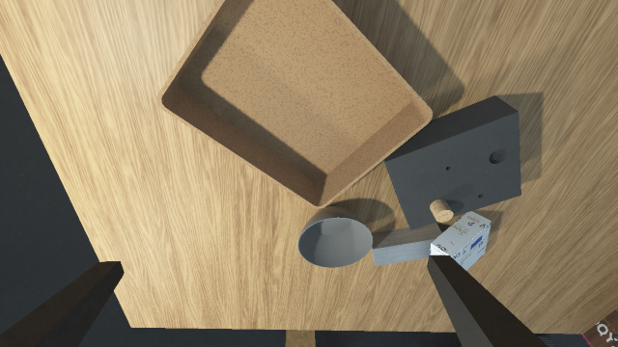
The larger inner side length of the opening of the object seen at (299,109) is 19.5 cm.
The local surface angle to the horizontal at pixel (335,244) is 58°.
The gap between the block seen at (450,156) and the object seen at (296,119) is 0.9 cm.
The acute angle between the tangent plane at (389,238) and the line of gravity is 0°.
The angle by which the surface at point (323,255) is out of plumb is 23°.
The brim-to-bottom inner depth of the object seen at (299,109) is 4.6 cm.
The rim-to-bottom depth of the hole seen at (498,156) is 0.6 cm.
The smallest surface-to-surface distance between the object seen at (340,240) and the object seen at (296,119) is 2.2 cm.
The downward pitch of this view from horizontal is 54°.
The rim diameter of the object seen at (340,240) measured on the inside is 9.6 cm.
